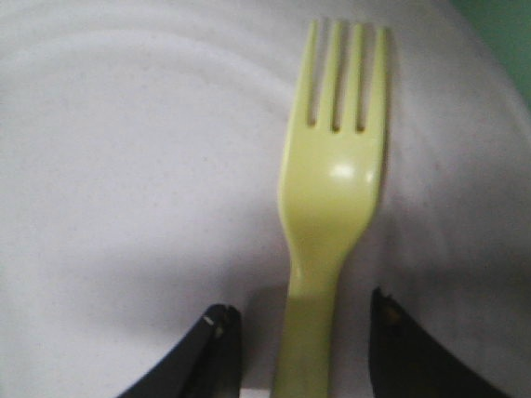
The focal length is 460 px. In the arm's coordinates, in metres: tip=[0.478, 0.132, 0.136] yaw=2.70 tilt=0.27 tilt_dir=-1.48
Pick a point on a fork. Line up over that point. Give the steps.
Fork: at (331, 171)
Spot straight below the gripper: (306, 338)
Gap right in the image ~ 0.008 m
Gap up in the image ~ 0.042 m
Image right, in the arm's axes = (cos(yaw), sin(yaw)) = (cos(2.70), sin(2.70)) = (-0.904, 0.427)
Image up, in the arm's axes = (-sin(yaw), cos(yaw)) = (-0.427, -0.904)
Move = gap right * image right + gap up * image up = 0.008 * (-0.904, 0.427) + 0.042 * (-0.427, -0.904) = (-0.025, -0.035) m
Target = tip + move = (0.478, 0.132) + (-0.025, -0.035) = (0.453, 0.097) m
Distance to move = sqrt((-0.025)**2 + (-0.035)**2) = 0.043 m
Already lined up (within 0.02 m)? 0.043 >= 0.02, so no
